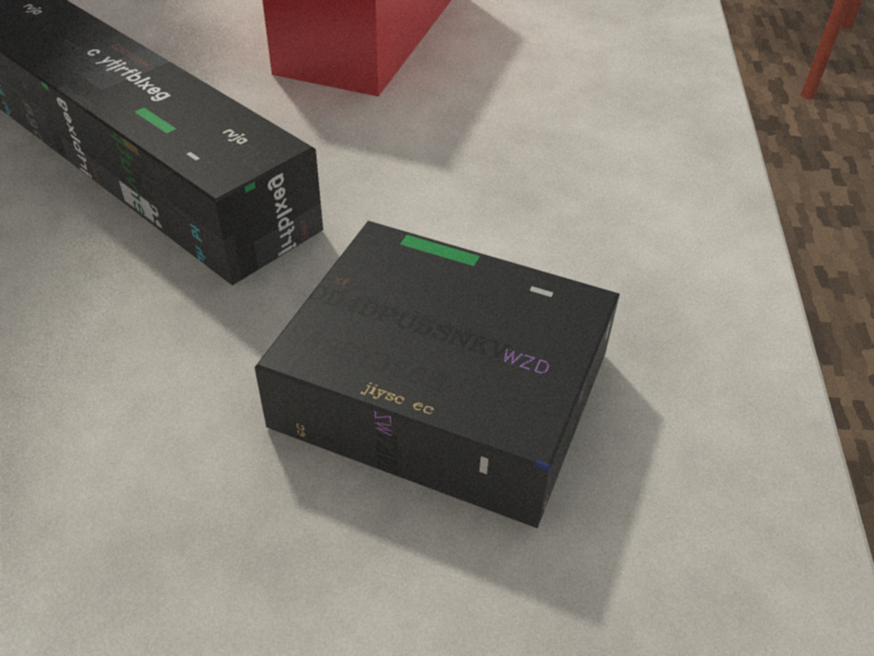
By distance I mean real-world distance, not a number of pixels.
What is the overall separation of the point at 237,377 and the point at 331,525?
0.06 m

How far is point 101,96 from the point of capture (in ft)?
1.01

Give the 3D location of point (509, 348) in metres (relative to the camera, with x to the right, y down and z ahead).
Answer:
(0.020, 0.006, 0.239)

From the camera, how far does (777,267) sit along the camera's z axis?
308 millimetres

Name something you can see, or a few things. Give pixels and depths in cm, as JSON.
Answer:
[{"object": "box", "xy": [441, 368], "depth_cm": 23.3}]

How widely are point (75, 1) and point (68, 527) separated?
32.3cm

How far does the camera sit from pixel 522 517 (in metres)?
0.23

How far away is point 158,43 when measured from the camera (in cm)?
41.4

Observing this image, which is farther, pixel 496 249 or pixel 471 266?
pixel 496 249

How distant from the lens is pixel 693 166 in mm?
351

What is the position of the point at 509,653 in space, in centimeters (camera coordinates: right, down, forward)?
(1.8, 7.9, 20.7)

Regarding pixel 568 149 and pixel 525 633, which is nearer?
pixel 525 633

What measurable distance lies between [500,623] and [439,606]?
0.052 ft

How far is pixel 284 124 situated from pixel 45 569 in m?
0.21

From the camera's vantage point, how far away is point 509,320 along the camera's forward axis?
24.6 cm

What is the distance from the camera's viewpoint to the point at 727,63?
0.41m

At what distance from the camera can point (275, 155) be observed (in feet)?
0.94

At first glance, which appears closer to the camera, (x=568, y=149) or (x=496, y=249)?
(x=496, y=249)
